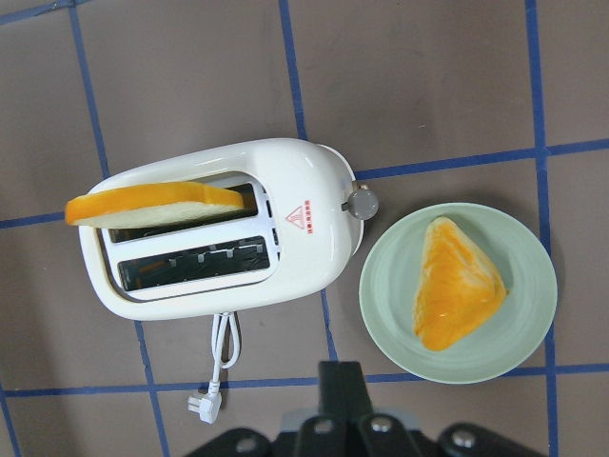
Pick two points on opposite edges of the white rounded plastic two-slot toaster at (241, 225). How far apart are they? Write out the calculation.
Physical size ≈ 24.6 cm
Endpoints: (83, 257), (375, 199)
Apparent size = √((375 - 83)² + (257 - 199)²) = 298 px
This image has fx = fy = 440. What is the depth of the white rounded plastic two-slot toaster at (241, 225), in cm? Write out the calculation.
Depth = focal length × physical size / apparent size = 440 × 24.6 / 298 = 36.3 cm
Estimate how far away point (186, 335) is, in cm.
55.6
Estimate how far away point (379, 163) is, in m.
0.47
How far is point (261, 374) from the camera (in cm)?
54.6
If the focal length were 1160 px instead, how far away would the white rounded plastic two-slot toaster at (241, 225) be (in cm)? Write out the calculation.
Depth = focal length × physical size / apparent size = 1160 × 24.6 / 298 = 95.8 cm
